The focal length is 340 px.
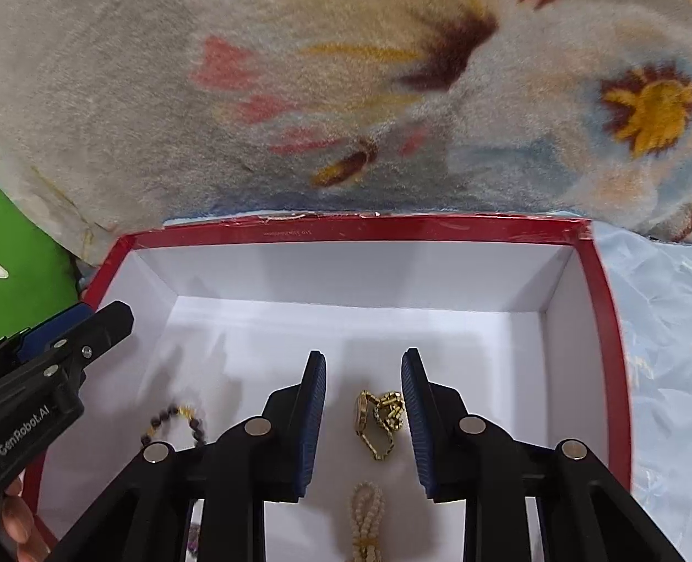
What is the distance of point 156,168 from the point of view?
0.233m

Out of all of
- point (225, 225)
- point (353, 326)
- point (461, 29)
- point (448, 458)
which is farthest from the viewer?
point (353, 326)

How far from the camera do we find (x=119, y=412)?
22.7 cm

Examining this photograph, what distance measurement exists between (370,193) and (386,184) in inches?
0.58

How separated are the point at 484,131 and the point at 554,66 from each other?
0.192ft

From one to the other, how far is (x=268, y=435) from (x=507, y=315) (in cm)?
18.7

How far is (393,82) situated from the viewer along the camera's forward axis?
0.493 feet

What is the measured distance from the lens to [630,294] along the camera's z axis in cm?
17.2

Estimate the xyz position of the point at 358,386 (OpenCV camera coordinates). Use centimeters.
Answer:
(0.7, 6.8, 21.3)

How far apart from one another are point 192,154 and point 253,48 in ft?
0.347

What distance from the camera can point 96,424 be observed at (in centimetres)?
20.3

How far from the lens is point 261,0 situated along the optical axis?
0.114 m

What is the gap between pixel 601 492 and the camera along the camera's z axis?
0.153 ft

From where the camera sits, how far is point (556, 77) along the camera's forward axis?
0.123 metres

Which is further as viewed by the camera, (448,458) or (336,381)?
(336,381)

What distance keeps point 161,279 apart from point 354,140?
21.3 cm

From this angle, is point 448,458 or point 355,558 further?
point 355,558

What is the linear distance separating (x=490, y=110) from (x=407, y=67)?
51mm

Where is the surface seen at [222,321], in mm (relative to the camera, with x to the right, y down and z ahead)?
(-104, 34, 273)

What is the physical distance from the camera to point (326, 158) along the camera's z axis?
0.677ft

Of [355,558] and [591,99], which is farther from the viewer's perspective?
[355,558]

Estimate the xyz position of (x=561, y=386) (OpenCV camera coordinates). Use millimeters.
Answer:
(121, 60, 158)

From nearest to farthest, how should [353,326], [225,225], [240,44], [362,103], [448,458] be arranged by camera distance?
[448,458]
[240,44]
[362,103]
[225,225]
[353,326]
